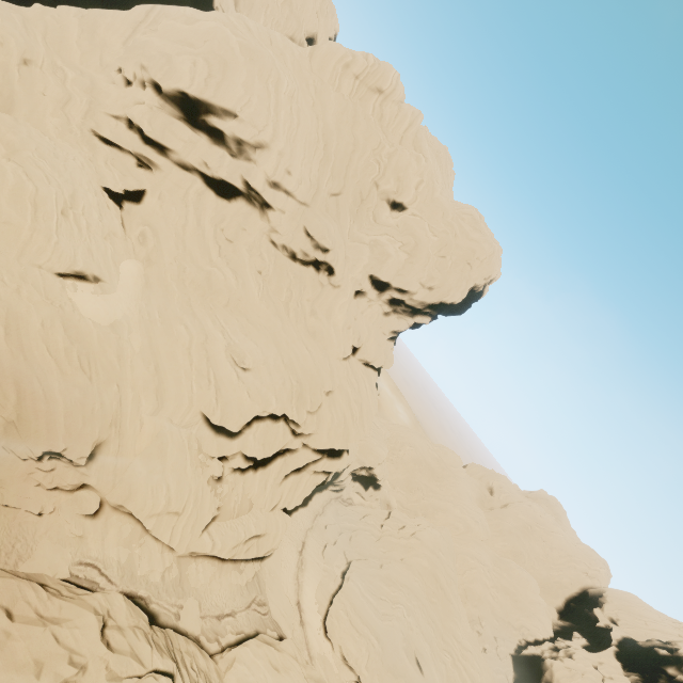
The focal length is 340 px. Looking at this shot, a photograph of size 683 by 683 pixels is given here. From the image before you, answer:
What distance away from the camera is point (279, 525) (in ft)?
114

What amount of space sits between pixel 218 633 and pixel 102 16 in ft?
180

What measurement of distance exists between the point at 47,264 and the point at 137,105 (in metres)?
16.4

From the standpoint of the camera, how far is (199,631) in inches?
1022

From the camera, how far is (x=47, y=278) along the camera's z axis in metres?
22.6

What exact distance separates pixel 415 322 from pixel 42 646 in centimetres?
3758

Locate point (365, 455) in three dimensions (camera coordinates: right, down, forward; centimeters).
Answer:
(411, 1944, 5841)

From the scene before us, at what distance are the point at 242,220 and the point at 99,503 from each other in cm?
2560

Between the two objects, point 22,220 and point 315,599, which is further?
point 315,599

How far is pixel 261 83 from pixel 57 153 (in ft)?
56.0

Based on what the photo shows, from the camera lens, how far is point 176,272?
96.2 ft

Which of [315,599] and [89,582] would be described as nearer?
[89,582]

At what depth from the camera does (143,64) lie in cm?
2814

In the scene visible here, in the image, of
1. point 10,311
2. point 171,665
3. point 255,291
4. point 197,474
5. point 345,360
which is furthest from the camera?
point 345,360

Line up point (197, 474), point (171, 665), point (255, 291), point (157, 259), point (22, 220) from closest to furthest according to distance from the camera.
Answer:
point (171, 665) < point (22, 220) < point (197, 474) < point (157, 259) < point (255, 291)

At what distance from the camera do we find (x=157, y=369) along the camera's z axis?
2528cm

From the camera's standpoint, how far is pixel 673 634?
5928 cm

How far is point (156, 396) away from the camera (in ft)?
81.0

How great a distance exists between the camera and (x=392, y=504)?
250 feet

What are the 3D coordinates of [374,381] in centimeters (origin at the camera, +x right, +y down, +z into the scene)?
(382, 470, 4012)

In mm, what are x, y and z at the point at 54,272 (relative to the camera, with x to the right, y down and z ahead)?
(-19312, -4639, 23016)

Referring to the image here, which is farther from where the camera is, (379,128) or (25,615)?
(379,128)

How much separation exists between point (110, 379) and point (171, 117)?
22.7 meters
